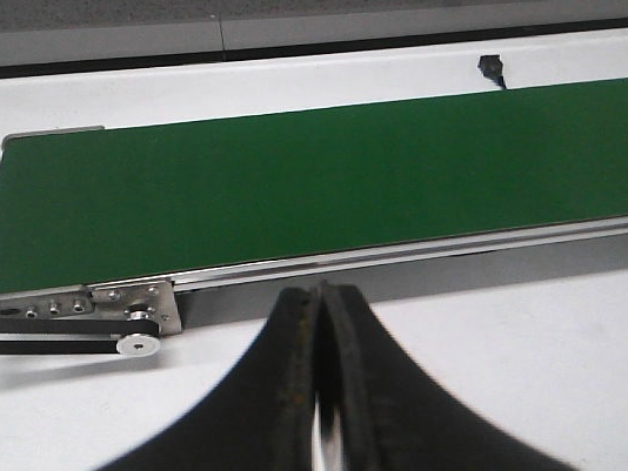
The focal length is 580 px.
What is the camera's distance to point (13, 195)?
1.371 feet

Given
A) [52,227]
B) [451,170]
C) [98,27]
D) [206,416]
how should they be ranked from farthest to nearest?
1. [98,27]
2. [451,170]
3. [52,227]
4. [206,416]

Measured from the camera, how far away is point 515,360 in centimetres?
41.5

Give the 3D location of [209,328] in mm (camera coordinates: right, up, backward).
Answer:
(-76, -68, -431)

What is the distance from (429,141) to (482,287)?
12.1cm

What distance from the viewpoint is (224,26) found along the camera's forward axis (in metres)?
0.60

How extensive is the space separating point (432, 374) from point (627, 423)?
4.98 inches

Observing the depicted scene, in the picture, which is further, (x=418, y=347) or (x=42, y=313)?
(x=418, y=347)

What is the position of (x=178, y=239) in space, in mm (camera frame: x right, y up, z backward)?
(-92, -2, -394)

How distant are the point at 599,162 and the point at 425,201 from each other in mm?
142

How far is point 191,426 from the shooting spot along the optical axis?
0.232 ft

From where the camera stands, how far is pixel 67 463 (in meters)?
0.37

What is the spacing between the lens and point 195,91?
602mm

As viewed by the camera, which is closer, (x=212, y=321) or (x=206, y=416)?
(x=206, y=416)

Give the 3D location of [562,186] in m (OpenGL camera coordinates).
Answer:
(0.182, 0.036, -0.422)

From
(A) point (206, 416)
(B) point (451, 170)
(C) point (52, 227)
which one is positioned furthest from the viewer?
(B) point (451, 170)

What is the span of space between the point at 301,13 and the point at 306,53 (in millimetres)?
54

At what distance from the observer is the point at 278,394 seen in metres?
0.08

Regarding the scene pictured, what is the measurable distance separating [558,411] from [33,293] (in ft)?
1.13

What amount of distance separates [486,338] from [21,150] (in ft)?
1.24

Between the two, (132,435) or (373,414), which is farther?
(132,435)

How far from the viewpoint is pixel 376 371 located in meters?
0.09

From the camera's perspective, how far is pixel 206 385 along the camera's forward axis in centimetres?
40.4
